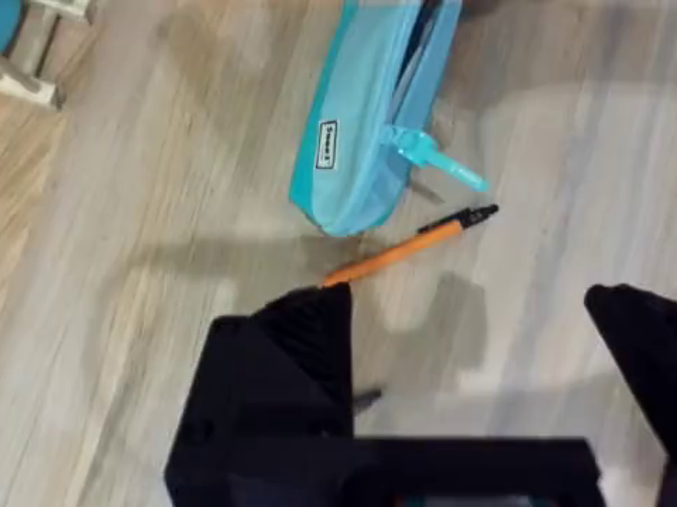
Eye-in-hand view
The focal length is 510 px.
Operator: How far into the scene is point (672,189), counting from the camera?
A) 41.4 centimetres
B) 21.0 centimetres
Robot: A
Operator: the depth at point (528,352)?
A) 39.7 centimetres
B) 102.7 centimetres
C) 63.9 centimetres
D) 24.7 centimetres
Robot: A
Operator: Please report the distance between the lens and point (587,375).
A) 59.9 centimetres
B) 40.1 centimetres
Robot: B
Operator: what is distance of point (112,134) to the camera
A) 37.7 centimetres
B) 109.5 centimetres
C) 53.8 centimetres
D) 76.7 centimetres
Robot: A
Operator: Check whether the distance from the camera to point (287,226) exceeds 90 centimetres.
A) Yes
B) No
Robot: B
